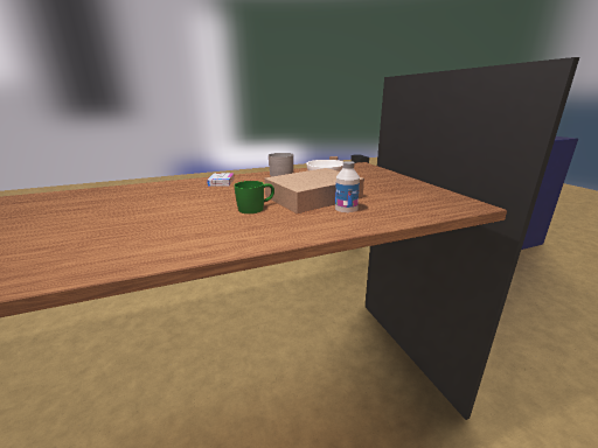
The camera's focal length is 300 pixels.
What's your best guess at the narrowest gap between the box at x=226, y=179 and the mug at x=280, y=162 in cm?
~13.9 cm

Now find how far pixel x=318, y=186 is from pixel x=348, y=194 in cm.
~9.2 cm

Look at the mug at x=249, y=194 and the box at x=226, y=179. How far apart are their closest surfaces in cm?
~23.8 cm

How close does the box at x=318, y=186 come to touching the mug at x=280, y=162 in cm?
~12.5 cm

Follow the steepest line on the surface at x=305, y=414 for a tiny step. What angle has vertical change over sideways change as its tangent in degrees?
~0 degrees

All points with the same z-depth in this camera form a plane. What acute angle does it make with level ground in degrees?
~67 degrees

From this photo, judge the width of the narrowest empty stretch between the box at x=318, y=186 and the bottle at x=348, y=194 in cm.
~1.2 cm

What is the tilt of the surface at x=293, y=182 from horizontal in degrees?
~1 degree

